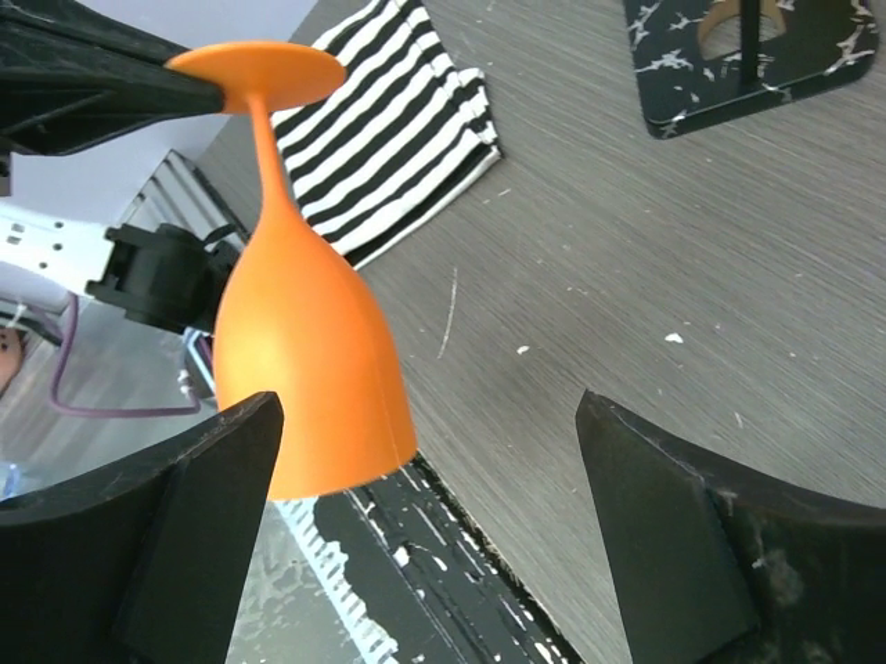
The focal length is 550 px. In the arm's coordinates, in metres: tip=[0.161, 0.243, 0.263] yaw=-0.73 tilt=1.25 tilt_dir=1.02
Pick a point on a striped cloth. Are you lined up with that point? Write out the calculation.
Striped cloth: at (380, 155)
Spot straight below the gripper: (610, 475)
Error right in the image ≈ -0.182 m
Error up in the image ≈ 0.305 m
Image right, in the arm's axes = (cos(yaw), sin(yaw)) = (cos(-0.73), sin(-0.73)) = (0.745, -0.667)
Image up, in the arm's axes = (-sin(yaw), cos(yaw)) = (0.667, 0.745)
Move = error right × image right + error up × image up = -0.182 × (0.745, -0.667) + 0.305 × (0.667, 0.745) = (0.068, 0.349) m
Target = tip + move = (0.161, 0.243) + (0.068, 0.349) = (0.229, 0.592) m
Length of the move = √(0.068² + 0.349²) = 0.356 m
Lined up (within 0.02 m)? 0.356 ≥ 0.02, so no
